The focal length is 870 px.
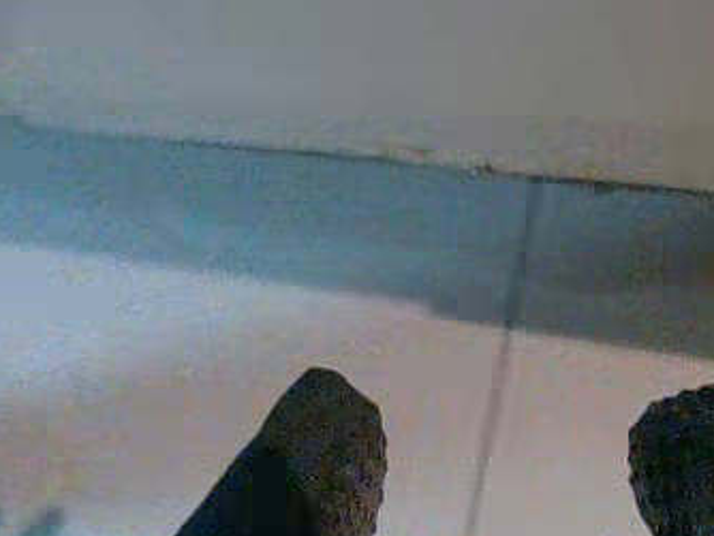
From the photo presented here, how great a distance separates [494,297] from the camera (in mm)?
682

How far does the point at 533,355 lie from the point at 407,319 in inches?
4.29

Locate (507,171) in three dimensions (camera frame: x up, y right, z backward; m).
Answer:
(0.066, 0.105, -0.593)

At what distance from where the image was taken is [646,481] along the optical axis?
0.318 feet

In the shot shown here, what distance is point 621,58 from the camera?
41.1cm

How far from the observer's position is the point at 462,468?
0.65m

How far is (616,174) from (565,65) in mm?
146

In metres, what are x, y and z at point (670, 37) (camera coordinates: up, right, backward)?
(0.104, 0.142, -0.385)

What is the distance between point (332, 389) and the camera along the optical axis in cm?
9.9

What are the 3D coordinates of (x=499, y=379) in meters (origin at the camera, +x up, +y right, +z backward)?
(-0.087, 0.111, -0.662)

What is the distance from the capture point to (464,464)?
2.136 ft

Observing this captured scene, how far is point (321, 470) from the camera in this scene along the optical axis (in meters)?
0.08

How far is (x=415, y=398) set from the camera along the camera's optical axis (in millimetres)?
681

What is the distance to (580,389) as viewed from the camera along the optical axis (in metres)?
0.64

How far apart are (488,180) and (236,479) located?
2.136 ft
